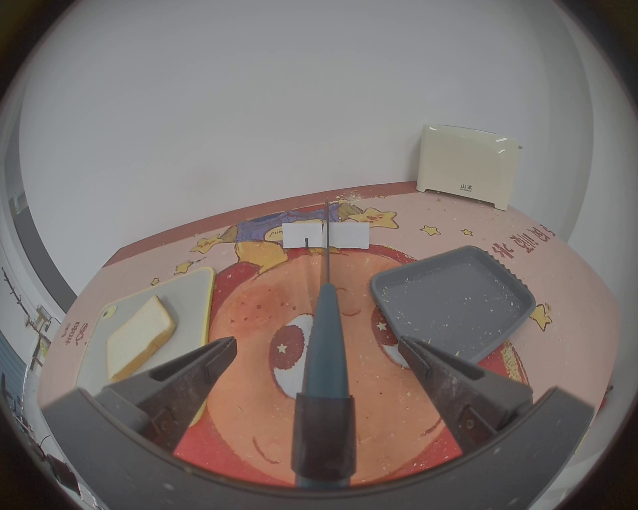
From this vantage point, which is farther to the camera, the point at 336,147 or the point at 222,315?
the point at 336,147

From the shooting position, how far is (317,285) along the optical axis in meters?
0.179

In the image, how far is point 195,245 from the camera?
296 mm

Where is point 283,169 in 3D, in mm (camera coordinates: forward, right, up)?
(388, -86, 208)

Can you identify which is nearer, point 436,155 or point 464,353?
point 464,353

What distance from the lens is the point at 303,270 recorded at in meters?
0.201

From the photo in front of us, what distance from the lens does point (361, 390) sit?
0.313 feet

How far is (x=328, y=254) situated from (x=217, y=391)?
0.587ft

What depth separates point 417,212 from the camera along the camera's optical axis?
283mm

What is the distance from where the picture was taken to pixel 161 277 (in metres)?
0.227

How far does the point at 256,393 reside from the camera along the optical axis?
0.325 ft

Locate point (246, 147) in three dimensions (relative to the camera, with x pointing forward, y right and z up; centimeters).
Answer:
(34.2, -16.7, 25.1)

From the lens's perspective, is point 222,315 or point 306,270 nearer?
point 222,315

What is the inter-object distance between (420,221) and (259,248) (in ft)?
0.859

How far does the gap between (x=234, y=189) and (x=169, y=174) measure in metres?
0.187

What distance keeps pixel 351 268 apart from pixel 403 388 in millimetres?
129

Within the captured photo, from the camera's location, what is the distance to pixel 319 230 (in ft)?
0.736
